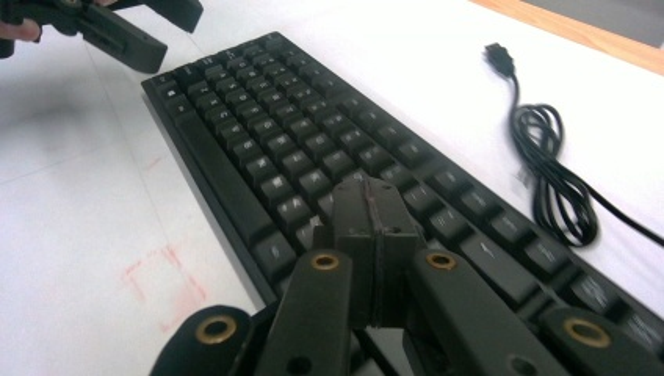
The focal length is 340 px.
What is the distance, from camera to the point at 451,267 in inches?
2.70

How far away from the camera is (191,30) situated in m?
0.250

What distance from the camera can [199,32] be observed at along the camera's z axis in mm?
357

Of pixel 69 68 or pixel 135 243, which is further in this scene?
pixel 69 68

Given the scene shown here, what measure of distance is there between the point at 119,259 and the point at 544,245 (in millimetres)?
214

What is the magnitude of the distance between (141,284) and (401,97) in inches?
8.57

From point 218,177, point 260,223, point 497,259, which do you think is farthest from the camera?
point 218,177

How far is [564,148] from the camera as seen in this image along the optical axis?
9.08 inches

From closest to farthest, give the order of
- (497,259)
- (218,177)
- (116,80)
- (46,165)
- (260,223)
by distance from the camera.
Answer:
1. (497,259)
2. (260,223)
3. (218,177)
4. (46,165)
5. (116,80)

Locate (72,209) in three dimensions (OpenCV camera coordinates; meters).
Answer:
(-0.157, 0.013, 0.205)

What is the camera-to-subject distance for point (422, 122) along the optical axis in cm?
25.0

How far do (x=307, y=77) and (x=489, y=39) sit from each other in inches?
7.72

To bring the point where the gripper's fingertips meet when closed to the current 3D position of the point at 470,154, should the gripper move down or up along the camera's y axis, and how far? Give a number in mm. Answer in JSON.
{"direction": "up", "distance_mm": 29}

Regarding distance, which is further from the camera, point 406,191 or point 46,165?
point 46,165

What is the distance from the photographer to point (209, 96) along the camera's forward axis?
0.804 ft

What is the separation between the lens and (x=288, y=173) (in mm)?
193

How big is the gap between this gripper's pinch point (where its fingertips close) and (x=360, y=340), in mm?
59

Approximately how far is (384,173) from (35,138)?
25.7 cm

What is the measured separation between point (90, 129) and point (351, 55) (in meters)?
0.224

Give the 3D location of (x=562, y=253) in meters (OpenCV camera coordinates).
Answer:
(0.105, 0.030, 0.153)

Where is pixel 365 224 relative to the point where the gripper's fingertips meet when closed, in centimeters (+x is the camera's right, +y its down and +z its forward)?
(-0.1, 0.2, -3.1)

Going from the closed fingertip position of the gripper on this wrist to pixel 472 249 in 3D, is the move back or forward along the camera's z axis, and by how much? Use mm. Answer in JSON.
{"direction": "forward", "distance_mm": 42}

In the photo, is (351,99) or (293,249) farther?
(351,99)

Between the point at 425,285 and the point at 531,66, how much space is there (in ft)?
1.010

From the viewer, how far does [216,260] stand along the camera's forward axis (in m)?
0.180

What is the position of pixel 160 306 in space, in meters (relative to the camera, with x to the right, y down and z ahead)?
(-0.083, 0.058, 0.165)

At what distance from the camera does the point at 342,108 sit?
0.232 metres
